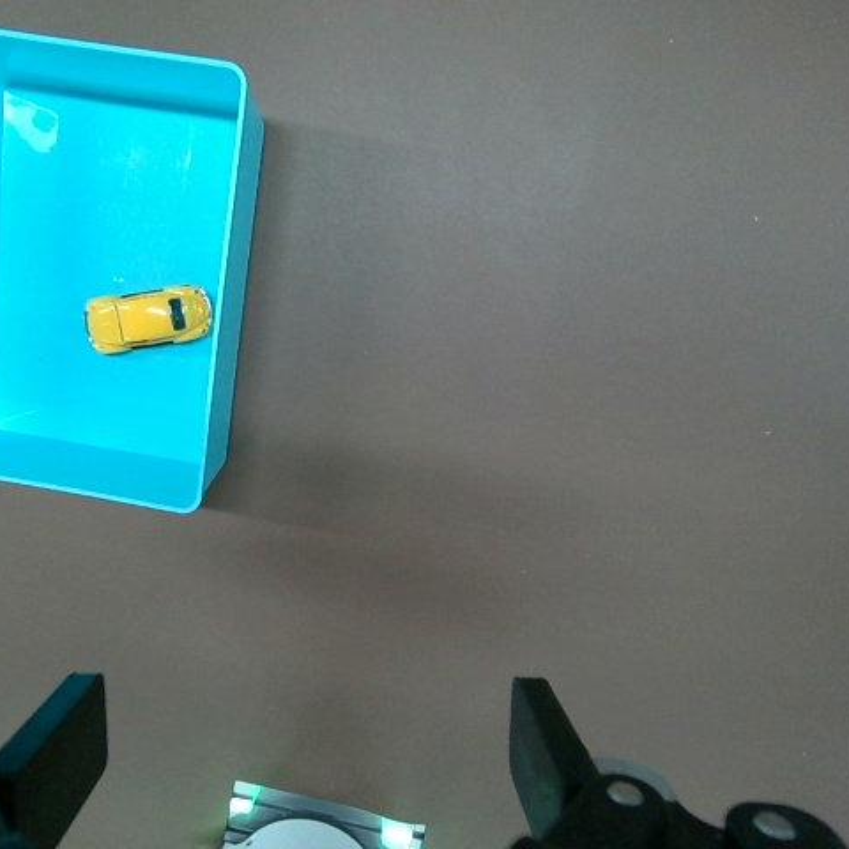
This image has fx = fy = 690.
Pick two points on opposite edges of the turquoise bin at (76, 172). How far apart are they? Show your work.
True size ≈ 32.6 cm
Edge pixels: (38, 486), (89, 43)
Size in the image = sqrt((89 - 38)^2 + (486 - 43)^2) = 446 px
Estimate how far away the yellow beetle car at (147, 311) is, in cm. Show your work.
True size ≈ 4.3 cm
Edge pixels: (145, 292), (152, 344)
Size in the image = sqrt((152 - 145)^2 + (344 - 292)^2) = 52 px
Depth = focal length * true size / size in the image = 690 * 4.3 / 52 = 57.1 cm
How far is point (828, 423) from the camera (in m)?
0.566
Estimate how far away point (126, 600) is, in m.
0.657
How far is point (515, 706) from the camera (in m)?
0.143
